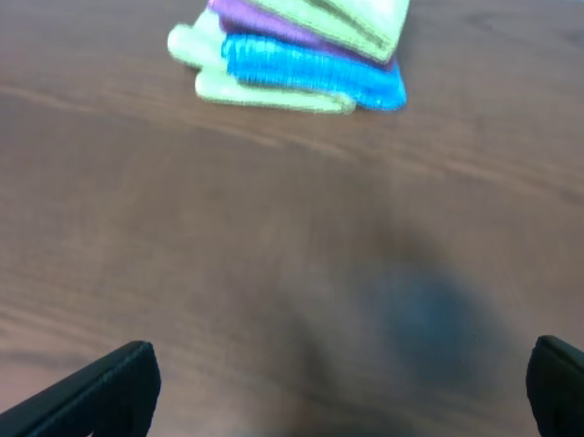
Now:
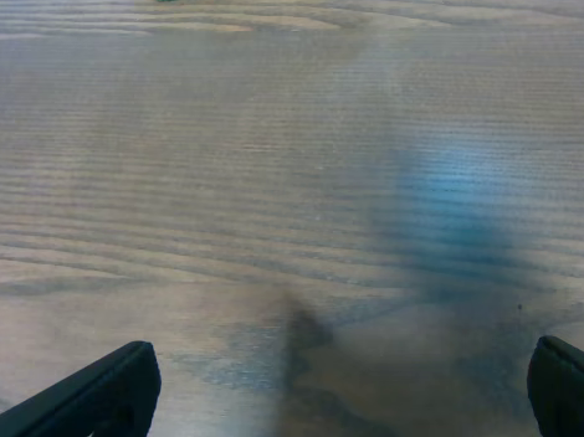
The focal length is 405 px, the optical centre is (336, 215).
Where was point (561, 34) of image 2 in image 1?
[541, 204]
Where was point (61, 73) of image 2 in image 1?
[111, 153]
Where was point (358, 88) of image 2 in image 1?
[368, 221]
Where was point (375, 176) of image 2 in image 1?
[372, 308]
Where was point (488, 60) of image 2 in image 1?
[480, 216]
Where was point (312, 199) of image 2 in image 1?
[315, 319]
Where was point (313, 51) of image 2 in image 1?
[335, 178]
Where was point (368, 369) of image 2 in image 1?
out of view
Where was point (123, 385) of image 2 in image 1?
on the gripper
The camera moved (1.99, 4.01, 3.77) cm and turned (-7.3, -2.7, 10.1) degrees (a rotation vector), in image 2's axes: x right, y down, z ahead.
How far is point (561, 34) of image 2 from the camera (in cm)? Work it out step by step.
Match in image 1: (541, 204)
Lens distortion: small
Without the rotation = (541, 204) rotated by (7.3, 2.7, -10.1) degrees = (559, 112)
Shift in y = 112 − 34 = 78 px
Pixels from centre = 112 − 215 = -103 px
Depth = (focal length × move down − pixels from centre × move ahead) ÷ shift = (405 × 4.01 − (-103) × 3.77) ÷ 78 = (1624.05 − (-388.31)) ÷ 78 = 2012.36 ÷ 78 = 25.8 cm
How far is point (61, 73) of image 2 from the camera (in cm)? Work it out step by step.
Match in image 1: (111, 153)
Lens distortion: small
Without the rotation = (111, 153) rotated by (7.3, 2.7, -10.1) degrees = (119, 141)
Shift in y = 141 − 73 = 68 px
Pixels from centre = 141 − 215 = -74 px
Depth = (focal length × move down − pixels from centre × move ahead) ÷ shift = (405 × 4.01 − (-74) × 3.77) ÷ 68 = (1624.05 − (-278.98)) ÷ 68 = 1903.03 ÷ 68 = 28.0 cm
